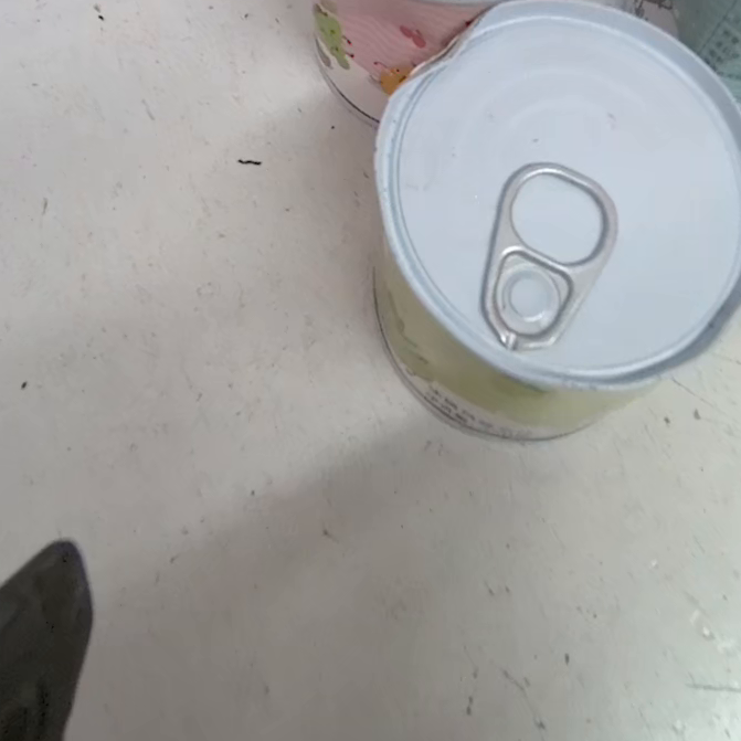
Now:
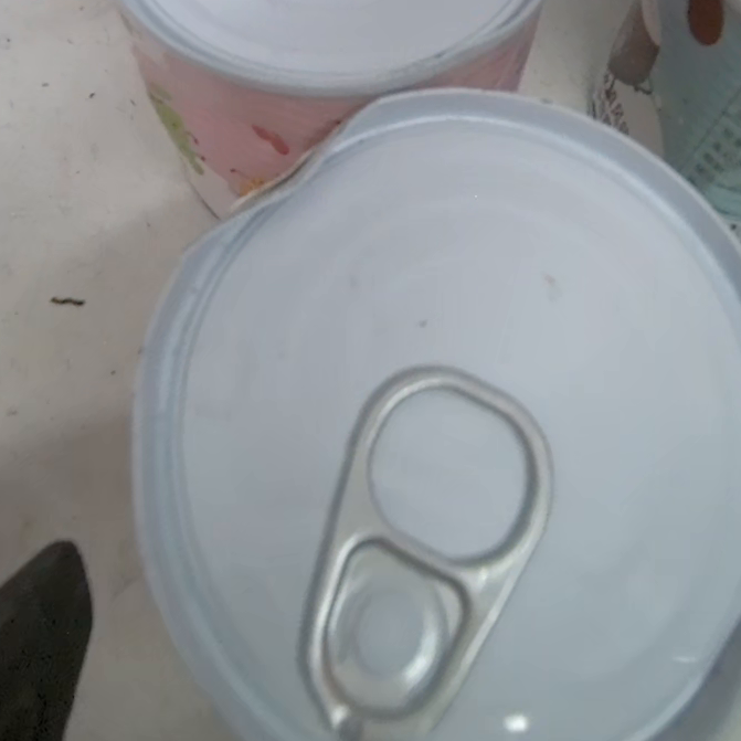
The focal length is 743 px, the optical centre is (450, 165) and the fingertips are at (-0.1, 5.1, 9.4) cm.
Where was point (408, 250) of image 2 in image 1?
[523, 97]
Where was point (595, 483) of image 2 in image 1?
[642, 227]
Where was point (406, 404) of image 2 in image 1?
[529, 183]
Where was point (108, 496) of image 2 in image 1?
[294, 289]
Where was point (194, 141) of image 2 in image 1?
[347, 43]
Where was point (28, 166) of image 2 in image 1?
[207, 67]
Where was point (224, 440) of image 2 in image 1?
[426, 201]
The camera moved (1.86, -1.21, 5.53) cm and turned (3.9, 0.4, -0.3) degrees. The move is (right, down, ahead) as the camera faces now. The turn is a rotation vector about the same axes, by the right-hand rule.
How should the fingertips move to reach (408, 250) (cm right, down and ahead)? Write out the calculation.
Same point in image 1: (523, 97)
Lens distortion: small
With the camera's turn undone = (523, 97) rotated by (-3.9, -0.4, 0.3) degrees = (518, 148)
Shift in x = 518 - 408 = 110 px
Pixels from centre = 518 - 450 = 68 px
Depth = (focal length * move right - pixels from centre * move ahead) / shift = (743 * 1.86 - 68 * 5.53) / 110 = (1381.98 - 376.04) / 110 = 1005.94 / 110 = 9.1 cm
Right of the camera = (x - centre x) * depth / focal length = (408 - 450) * 9.1 / 743 = -0.5 cm
Down from the camera = (y - centre y) * depth / focal length = (250 - 165) * 9.1 / 743 = 1.0 cm
From the fingertips = (right, down, depth) - fingertips = (-0.5, 1.0, 9.1) - (-0.1, 5.1, 9.4) = (-0.4, -4.1, -0.3) cm
Is that point where the fingertips would close? no
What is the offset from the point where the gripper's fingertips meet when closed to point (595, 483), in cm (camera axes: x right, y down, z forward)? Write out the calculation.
Same point in image 1: (642, 227)
Lens distortion: small
With the camera's turn undone = (642, 227) rotated by (-3.9, -0.4, 0.3) degrees = (638, 279)
Shift in y = 279 - 483 = -204 px
Pixels from centre = 279 - 165 = 114 px
Depth = (focal length * move down - pixels from centre * move ahead) / shift = (743 * (-1.21) - 114 * 5.53) / (-204) = (-899.03 - 630.42) / (-204) = -1529.45 / (-204) = 7.5 cm
Right of the camera ≈ 1.5 cm
Down from the camera ≈ 3.0 cm
From the fingertips = (right, down, depth) - fingertips = (1.5, 3.0, 7.5) - (-0.1, 5.1, 9.4) = (1.6, -2.1, -1.9) cm
Is that point where the fingertips would close? no
